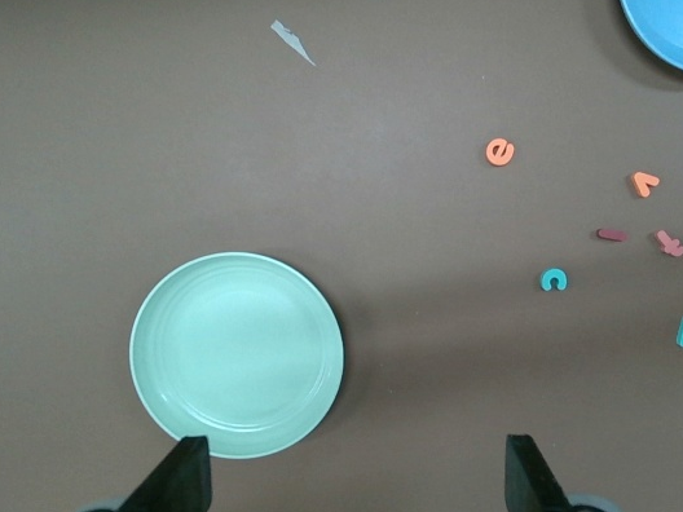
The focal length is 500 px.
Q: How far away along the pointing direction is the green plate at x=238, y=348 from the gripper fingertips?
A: Approx. 31.4 centimetres.
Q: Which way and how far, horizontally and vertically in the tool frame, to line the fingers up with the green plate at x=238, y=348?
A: Move 13.7 centimetres to the left and 5.4 centimetres down.
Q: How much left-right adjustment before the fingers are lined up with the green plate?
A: It comes to 13.7 centimetres to the left.
